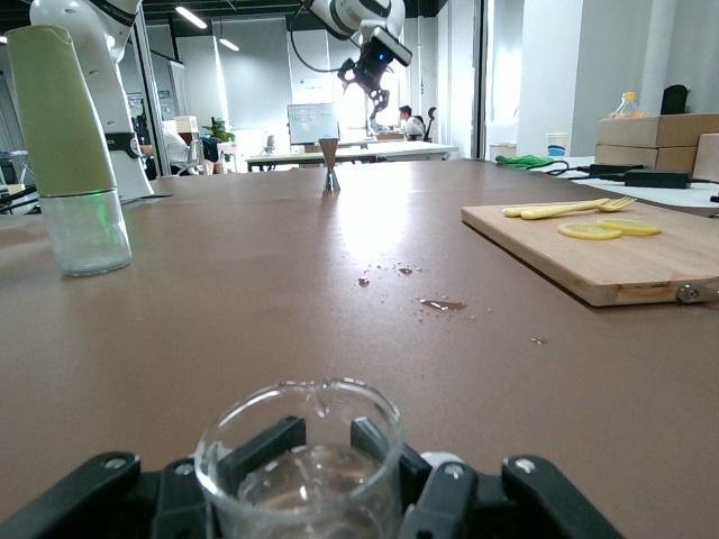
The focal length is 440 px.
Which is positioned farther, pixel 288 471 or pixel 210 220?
pixel 210 220

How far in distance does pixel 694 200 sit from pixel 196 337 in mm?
792

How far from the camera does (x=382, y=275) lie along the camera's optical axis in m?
0.401

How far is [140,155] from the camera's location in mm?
965

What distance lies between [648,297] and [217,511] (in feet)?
1.029

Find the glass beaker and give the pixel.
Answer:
(301, 460)

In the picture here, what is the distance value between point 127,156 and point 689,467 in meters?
1.047

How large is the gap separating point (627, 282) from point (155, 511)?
1.021ft

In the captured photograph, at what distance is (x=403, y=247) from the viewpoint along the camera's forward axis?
49.3cm

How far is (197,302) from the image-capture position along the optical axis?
36.1 cm

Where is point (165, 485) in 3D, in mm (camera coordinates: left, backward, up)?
(48, -105, -52)

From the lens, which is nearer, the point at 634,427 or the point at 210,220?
the point at 634,427

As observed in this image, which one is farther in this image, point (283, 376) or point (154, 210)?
point (154, 210)

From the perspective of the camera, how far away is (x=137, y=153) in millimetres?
950

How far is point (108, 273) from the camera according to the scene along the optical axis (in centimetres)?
45.4

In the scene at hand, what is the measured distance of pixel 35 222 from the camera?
77.1 cm

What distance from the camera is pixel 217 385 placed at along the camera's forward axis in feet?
0.781

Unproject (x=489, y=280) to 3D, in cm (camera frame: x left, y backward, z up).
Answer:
(-10.9, -37.6, -0.7)
